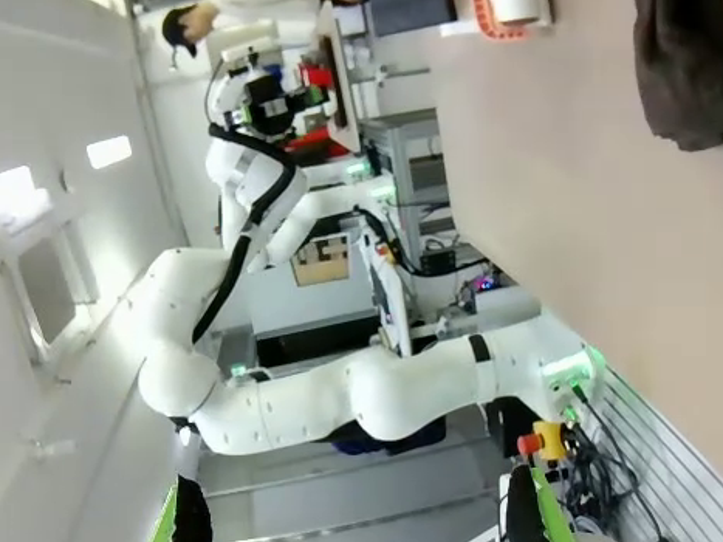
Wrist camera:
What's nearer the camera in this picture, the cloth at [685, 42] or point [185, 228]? cloth at [685, 42]
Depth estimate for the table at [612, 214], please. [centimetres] 47.6
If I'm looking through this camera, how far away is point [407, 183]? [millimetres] 2234
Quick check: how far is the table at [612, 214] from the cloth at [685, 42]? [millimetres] 209
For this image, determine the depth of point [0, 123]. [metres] 2.471
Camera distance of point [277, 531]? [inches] 138.2
